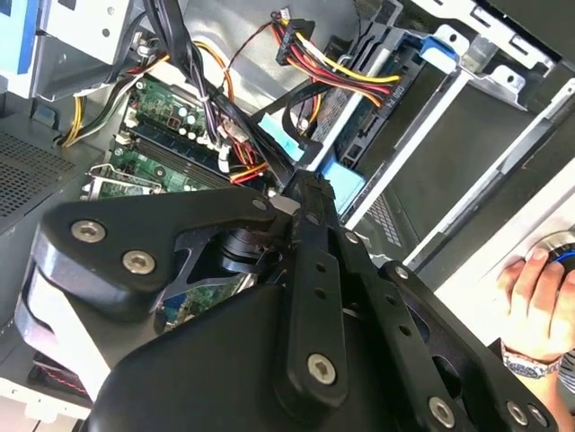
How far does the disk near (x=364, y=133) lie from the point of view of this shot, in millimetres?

191 millimetres

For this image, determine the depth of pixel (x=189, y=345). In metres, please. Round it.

0.06 metres

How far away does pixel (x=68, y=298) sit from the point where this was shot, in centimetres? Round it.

7 centimetres

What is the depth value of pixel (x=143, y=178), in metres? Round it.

0.36 metres

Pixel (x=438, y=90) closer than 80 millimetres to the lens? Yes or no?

no

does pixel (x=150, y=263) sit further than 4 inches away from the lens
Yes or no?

no

